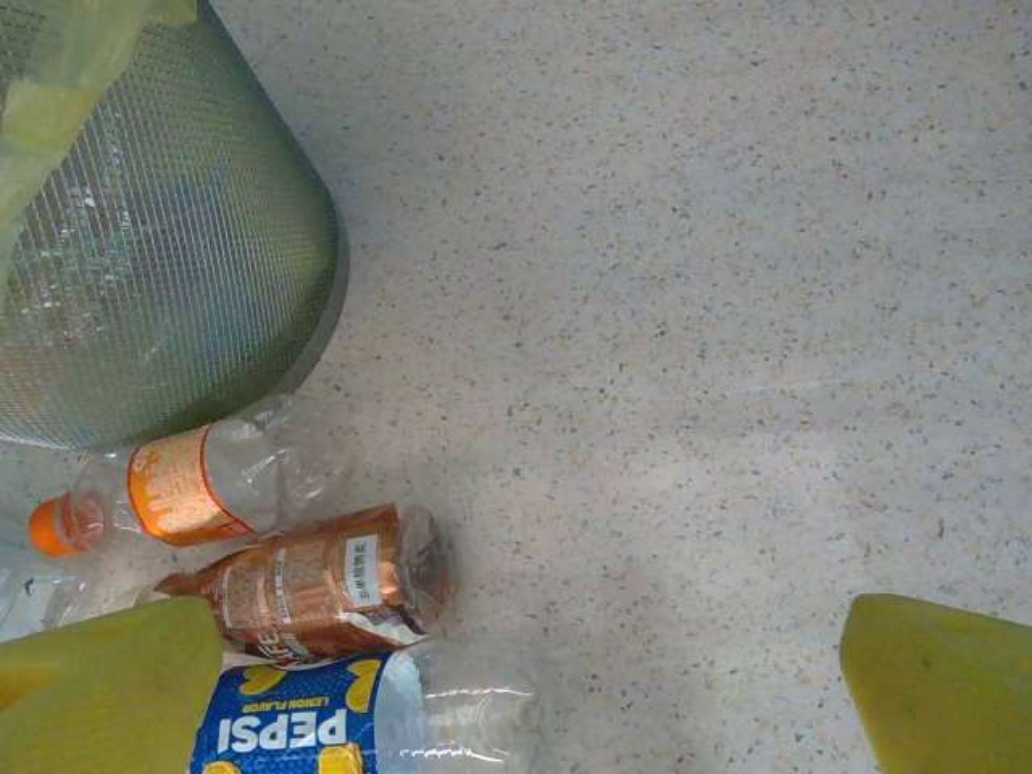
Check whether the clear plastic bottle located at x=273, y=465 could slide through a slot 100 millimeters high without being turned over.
yes
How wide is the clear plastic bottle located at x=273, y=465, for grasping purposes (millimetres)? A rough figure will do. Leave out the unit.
51
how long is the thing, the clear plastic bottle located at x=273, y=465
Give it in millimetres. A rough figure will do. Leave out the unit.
152
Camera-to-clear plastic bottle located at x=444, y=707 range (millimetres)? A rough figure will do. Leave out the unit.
260
